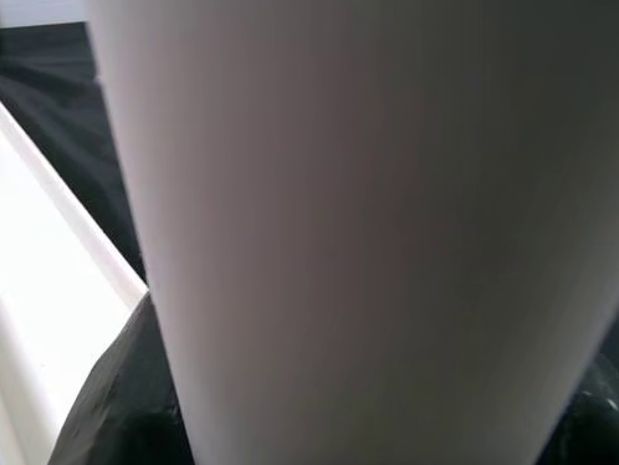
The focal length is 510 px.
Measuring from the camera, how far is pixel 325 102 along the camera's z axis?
43 millimetres

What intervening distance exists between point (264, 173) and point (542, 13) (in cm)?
2.6

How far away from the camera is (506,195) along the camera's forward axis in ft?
0.151

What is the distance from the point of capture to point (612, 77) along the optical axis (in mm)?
42

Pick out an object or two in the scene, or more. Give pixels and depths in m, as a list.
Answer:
- leg [378, 165]: 0.045 m

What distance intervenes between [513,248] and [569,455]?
1.27 inches

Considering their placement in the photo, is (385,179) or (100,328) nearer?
(385,179)

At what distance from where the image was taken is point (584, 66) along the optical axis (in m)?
0.041

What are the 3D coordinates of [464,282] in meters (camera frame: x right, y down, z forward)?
(0.015, 0.005, 0.050)

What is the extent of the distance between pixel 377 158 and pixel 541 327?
2.7 centimetres

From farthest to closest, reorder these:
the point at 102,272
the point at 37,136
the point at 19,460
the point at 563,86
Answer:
the point at 37,136 > the point at 102,272 > the point at 19,460 > the point at 563,86

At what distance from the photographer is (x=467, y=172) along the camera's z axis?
4.5 centimetres

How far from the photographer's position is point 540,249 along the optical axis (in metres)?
0.049

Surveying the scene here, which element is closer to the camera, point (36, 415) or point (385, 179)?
point (385, 179)

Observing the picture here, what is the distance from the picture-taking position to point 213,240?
52 mm

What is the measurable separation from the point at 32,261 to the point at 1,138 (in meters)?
0.174

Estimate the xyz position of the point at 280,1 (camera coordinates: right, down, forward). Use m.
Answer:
(-0.002, -0.019, 0.040)

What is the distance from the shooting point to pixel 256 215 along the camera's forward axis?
0.049 m
